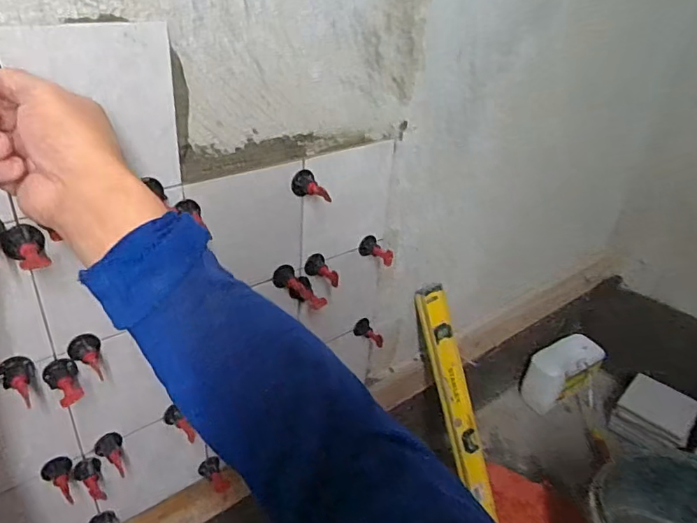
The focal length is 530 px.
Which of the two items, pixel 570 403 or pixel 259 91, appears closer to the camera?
pixel 259 91

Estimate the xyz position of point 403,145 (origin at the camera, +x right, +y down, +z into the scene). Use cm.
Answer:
(7.6, -16.2, 74.6)

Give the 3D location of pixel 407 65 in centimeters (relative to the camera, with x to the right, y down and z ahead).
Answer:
(7.4, -25.0, 68.0)

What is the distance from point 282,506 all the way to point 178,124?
0.357 metres

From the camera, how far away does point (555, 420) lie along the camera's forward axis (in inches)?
59.10

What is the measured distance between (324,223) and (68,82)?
0.337 metres

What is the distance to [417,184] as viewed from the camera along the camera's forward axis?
2.639 feet

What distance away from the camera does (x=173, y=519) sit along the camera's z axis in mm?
766

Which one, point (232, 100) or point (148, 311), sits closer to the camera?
point (148, 311)

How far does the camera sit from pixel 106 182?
0.311m

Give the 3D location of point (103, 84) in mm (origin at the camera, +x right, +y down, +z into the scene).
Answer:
(-205, -147, 431)

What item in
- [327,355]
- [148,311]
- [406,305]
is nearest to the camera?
[148,311]

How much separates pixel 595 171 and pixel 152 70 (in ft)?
4.195

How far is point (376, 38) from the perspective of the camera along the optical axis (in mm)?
630

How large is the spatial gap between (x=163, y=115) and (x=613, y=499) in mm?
1140

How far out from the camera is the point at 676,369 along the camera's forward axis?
4.757 ft

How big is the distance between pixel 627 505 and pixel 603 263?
0.658 metres

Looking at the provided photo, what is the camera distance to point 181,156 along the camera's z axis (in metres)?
0.523

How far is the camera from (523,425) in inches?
58.92

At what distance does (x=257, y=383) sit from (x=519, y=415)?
4.376 feet

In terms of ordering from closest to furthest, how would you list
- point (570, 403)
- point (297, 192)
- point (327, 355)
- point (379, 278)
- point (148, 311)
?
point (148, 311) → point (327, 355) → point (297, 192) → point (379, 278) → point (570, 403)

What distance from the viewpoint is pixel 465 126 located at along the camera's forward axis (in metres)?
0.834
